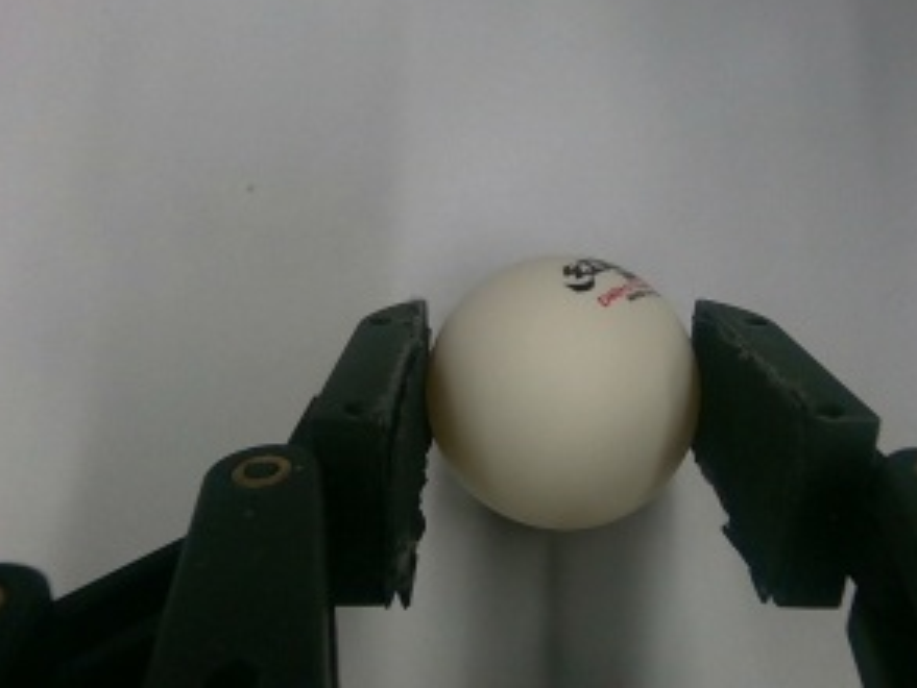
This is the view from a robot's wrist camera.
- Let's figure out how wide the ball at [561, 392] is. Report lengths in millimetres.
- It measures about 33 mm.
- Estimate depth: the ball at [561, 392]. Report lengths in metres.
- Depth: 0.072 m.
